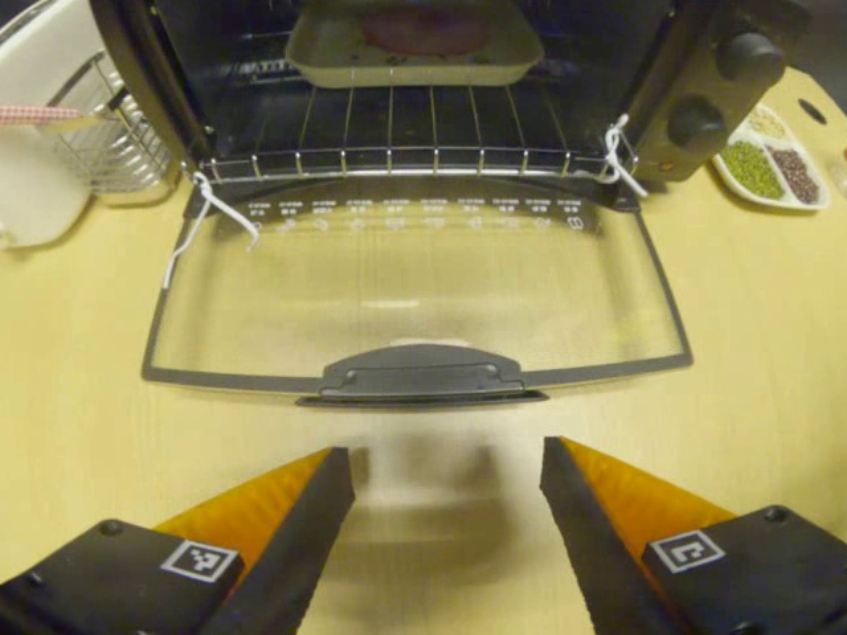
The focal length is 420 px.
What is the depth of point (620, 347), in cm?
22.1
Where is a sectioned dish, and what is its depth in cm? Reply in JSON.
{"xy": [772, 164], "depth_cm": 29.2}
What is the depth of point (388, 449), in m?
0.195
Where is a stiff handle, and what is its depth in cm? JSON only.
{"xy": [424, 372], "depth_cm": 19.4}
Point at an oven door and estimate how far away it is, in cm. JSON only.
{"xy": [417, 295], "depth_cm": 23.6}
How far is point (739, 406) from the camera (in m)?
0.203
